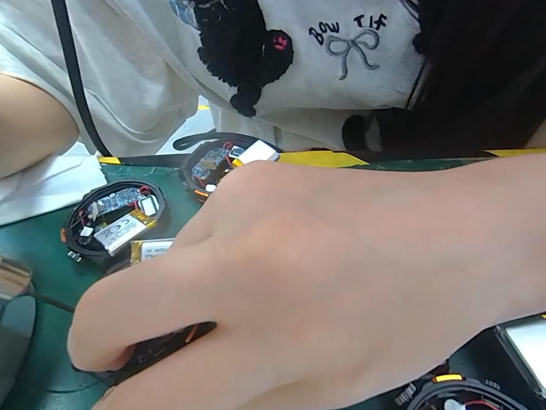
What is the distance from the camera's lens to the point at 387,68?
177mm

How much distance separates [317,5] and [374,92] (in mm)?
61

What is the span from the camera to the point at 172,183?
0.166m

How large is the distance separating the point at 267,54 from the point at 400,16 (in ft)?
0.262

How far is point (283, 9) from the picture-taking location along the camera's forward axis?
15.3 centimetres

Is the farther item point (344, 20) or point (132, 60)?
point (132, 60)

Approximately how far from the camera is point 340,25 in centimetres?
16.8

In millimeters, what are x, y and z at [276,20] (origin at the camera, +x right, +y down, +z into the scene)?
(2, -105, 158)

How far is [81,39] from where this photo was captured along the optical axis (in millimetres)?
189

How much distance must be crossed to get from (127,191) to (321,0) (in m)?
0.157

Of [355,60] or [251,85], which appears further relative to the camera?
[251,85]

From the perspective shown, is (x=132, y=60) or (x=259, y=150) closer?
(x=259, y=150)

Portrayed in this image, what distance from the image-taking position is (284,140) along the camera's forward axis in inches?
11.43

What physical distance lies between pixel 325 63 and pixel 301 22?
2.6 cm

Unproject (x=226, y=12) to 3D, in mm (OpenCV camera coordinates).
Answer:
(-28, -113, 163)

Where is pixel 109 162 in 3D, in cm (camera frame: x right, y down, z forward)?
(-10.8, -2.8, 18.3)

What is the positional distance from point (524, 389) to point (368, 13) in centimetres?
18.9

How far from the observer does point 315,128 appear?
25.7 centimetres

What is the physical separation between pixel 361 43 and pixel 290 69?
0.150ft

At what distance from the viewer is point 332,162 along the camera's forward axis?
171 mm

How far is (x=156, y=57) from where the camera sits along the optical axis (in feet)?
0.733
